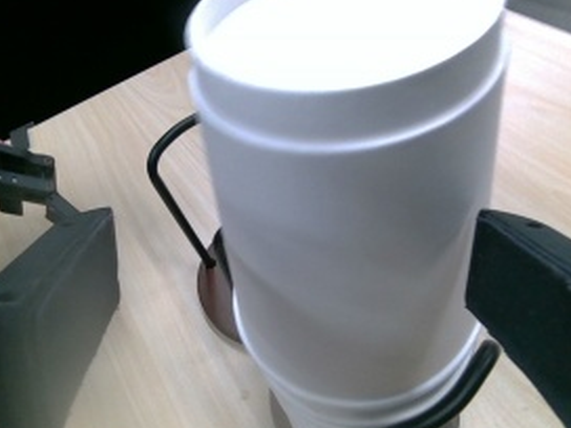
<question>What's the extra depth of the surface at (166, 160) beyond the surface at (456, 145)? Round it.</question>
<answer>The surface at (166, 160) sits 34 cm further back.</answer>
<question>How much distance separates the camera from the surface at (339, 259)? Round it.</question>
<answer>I'd say 11 cm.</answer>
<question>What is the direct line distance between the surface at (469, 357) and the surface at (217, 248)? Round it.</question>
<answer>About 22 cm apart.</answer>
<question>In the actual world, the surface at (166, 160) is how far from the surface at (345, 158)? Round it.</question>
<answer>It comes to 37 cm.</answer>
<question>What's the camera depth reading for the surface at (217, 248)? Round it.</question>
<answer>It's 35 cm away.</answer>
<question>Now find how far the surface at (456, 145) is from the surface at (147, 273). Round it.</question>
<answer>Around 30 cm, point to point.</answer>
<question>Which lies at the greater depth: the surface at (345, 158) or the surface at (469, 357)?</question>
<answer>The surface at (469, 357) lies farther out.</answer>
